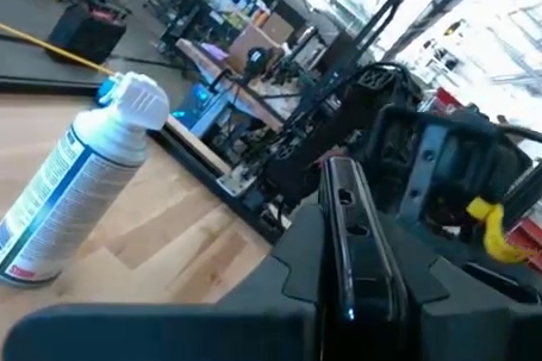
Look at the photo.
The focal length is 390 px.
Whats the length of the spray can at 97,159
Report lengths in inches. 8.6 inches
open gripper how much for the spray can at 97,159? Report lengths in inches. 2.5 inches
